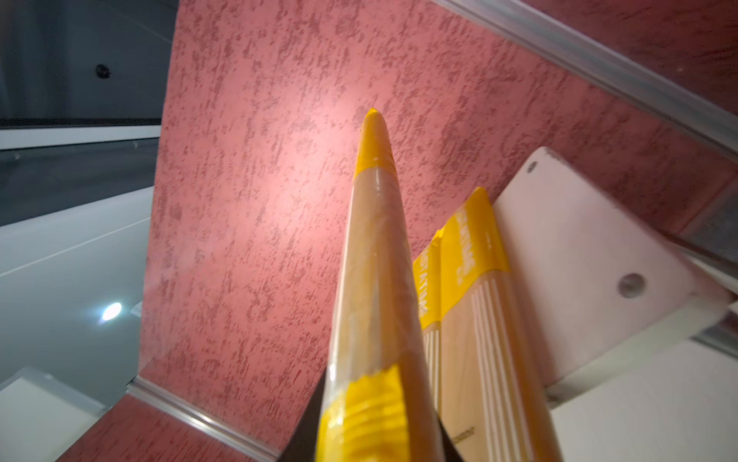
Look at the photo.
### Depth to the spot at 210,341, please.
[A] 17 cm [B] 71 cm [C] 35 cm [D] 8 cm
B

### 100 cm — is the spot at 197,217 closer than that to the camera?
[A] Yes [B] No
A

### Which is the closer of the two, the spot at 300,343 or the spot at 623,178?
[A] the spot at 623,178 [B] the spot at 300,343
A

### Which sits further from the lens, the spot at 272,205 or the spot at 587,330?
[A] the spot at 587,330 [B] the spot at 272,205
B

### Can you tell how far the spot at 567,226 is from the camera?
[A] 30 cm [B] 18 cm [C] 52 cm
B

